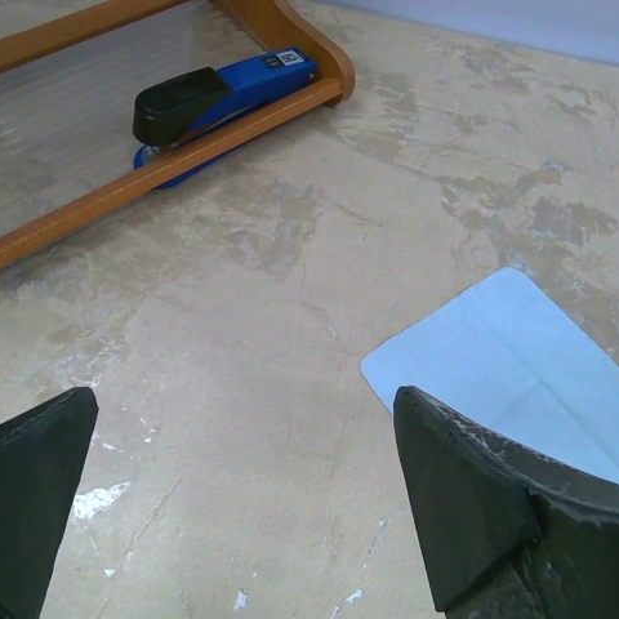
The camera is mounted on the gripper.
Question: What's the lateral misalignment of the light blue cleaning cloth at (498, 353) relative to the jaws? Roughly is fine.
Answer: right: 0.15 m

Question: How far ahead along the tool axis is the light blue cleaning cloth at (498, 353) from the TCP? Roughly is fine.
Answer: 0.10 m

